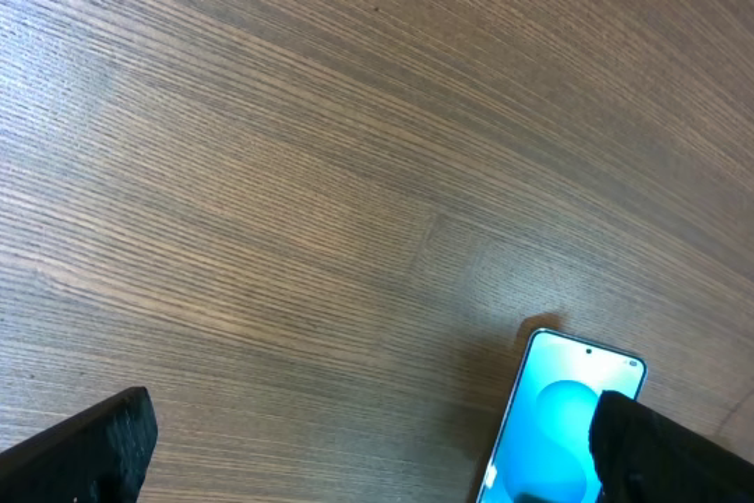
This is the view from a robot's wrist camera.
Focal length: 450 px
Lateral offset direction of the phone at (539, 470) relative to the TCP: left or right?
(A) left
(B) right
B
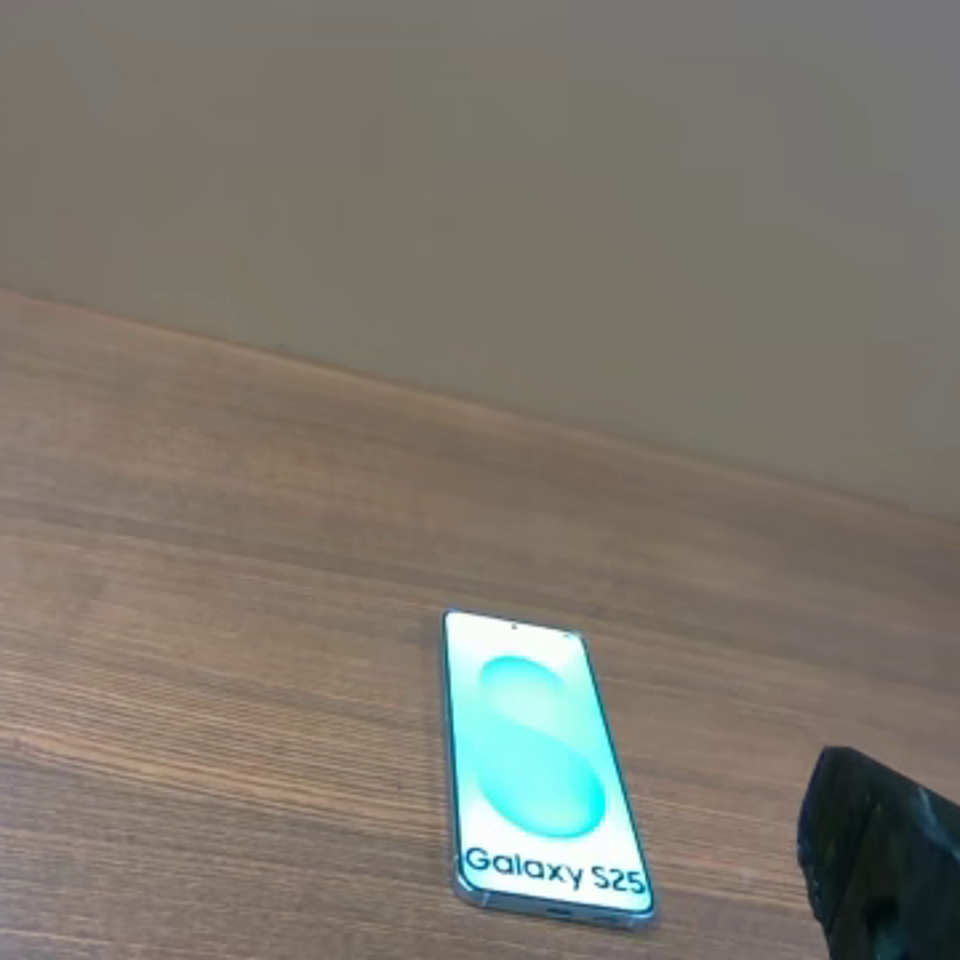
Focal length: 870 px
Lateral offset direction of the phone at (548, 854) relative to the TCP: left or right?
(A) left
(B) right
B
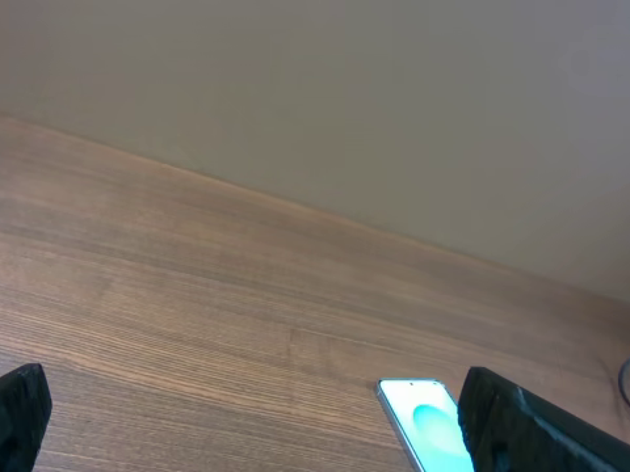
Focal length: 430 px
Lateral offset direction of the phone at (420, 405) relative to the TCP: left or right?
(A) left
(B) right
B
